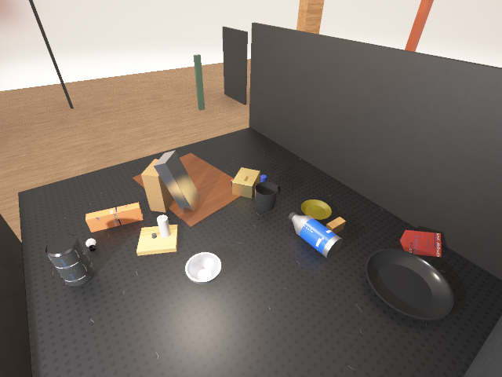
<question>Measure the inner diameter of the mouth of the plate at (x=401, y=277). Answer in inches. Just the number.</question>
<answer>8</answer>
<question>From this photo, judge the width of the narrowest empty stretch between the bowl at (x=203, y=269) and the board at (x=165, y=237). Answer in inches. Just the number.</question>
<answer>3</answer>
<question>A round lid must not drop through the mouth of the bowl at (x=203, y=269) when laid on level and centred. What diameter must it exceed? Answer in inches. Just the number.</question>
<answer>3</answer>
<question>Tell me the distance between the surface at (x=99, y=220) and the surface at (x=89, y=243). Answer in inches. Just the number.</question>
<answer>3</answer>
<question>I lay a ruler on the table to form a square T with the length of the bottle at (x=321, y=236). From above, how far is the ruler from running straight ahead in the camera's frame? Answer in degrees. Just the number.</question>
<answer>51</answer>
